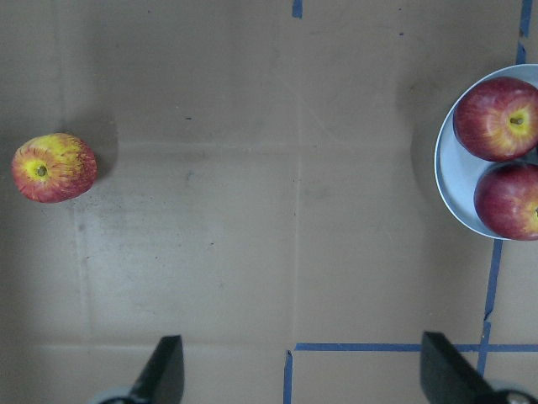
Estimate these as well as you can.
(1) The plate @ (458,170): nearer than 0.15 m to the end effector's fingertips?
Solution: no
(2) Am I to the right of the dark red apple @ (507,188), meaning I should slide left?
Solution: no
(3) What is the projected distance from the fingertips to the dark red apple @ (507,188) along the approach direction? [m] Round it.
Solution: Approximately 0.21 m.
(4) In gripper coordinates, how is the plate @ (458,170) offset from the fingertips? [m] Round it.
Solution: Move the gripper 0.19 m right, 0.07 m up and 0.26 m forward.
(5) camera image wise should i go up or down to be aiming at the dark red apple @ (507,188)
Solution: The gripper should go up.
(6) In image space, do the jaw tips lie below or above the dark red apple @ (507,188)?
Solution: The jaw tips appear below the dark red apple @ (507,188) in the picture.
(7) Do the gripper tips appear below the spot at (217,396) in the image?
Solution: No.
